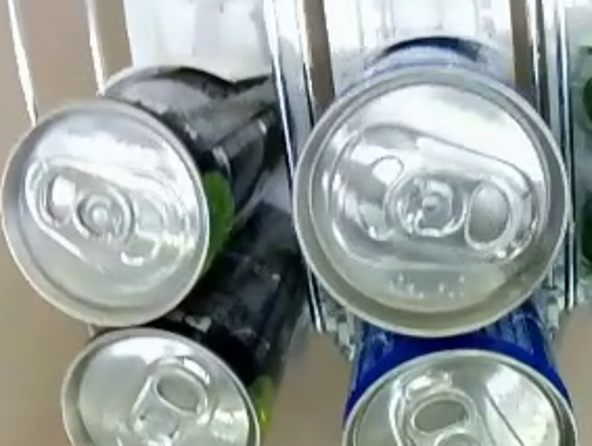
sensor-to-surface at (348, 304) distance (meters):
0.146
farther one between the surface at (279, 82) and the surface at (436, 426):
surface at (279, 82)
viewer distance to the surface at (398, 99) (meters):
0.136
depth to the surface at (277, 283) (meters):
0.228
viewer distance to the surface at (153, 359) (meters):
0.177
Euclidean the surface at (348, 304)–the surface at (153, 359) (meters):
0.057
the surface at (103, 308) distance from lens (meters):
0.172
